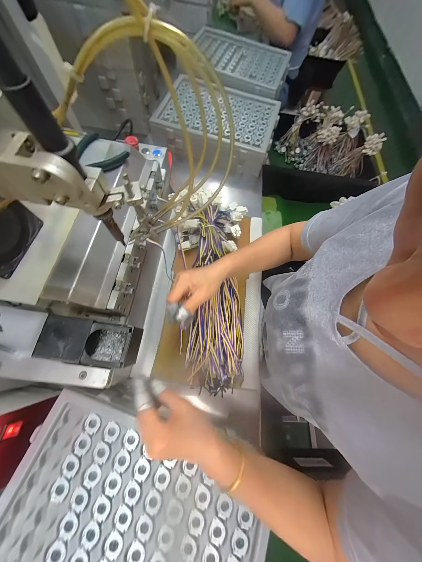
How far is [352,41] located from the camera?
1.464 m

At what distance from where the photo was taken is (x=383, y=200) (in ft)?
0.690

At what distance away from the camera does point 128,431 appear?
322 mm

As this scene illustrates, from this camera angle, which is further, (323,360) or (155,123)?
(155,123)

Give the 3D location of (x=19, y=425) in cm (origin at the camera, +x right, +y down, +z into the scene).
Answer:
(-30.0, 22.8, 29.4)

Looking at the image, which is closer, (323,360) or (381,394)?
(381,394)

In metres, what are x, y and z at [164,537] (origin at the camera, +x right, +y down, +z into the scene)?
(-0.070, 0.386, 0.283)

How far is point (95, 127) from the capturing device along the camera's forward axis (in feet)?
2.321

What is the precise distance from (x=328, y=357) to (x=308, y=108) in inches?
52.82

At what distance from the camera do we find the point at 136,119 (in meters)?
0.687

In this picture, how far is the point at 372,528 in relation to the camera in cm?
17.5

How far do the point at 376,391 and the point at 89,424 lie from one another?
418mm

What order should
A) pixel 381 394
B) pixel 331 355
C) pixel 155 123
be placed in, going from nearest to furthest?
pixel 381 394
pixel 331 355
pixel 155 123

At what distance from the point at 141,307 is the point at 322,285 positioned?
374 millimetres

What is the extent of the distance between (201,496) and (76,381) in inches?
10.68

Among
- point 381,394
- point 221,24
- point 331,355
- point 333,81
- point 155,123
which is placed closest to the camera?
point 381,394

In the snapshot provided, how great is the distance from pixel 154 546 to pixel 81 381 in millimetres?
268

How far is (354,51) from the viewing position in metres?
1.453

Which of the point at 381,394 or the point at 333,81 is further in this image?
the point at 333,81

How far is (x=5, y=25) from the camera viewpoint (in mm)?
265

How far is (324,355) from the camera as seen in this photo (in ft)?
0.717

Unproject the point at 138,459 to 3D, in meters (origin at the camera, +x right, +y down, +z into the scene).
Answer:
(-0.120, 0.295, 0.309)

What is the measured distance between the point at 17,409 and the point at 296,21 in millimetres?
1950
